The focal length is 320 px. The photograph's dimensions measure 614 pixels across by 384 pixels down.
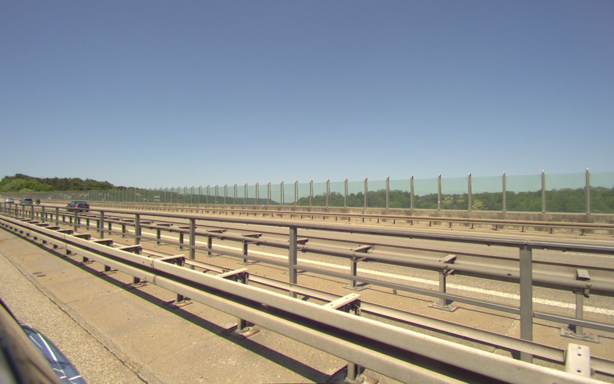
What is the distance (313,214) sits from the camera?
2858 cm

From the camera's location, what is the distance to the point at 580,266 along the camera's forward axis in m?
8.07

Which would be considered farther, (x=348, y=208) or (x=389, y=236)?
(x=348, y=208)

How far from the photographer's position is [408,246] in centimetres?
1159

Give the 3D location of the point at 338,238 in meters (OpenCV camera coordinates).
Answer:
(1.63, 2.07, 14.32)

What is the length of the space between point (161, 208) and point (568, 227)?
165 feet

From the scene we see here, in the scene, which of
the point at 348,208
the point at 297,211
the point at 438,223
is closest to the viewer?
the point at 438,223

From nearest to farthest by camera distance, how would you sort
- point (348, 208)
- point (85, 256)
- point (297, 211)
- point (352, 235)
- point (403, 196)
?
point (85, 256)
point (352, 235)
point (348, 208)
point (297, 211)
point (403, 196)

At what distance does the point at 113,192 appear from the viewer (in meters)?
66.6

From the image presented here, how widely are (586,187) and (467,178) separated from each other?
6.07 meters

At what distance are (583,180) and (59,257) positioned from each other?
23.8 meters

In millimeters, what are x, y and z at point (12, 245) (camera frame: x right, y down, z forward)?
(-8988, 1638, 9894)

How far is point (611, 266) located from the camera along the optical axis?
818 centimetres

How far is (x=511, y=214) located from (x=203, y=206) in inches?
1385

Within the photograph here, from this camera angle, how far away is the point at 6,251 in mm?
8779

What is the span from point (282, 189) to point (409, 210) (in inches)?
543

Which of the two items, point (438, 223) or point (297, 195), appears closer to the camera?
point (438, 223)

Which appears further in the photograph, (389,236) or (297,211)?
(297,211)

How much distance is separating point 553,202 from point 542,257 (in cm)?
1192

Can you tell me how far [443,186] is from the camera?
890 inches

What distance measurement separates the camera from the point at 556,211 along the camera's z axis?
1843cm

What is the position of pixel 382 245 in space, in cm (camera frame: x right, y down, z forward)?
(300, 198, 1187)

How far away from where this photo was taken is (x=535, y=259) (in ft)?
29.2
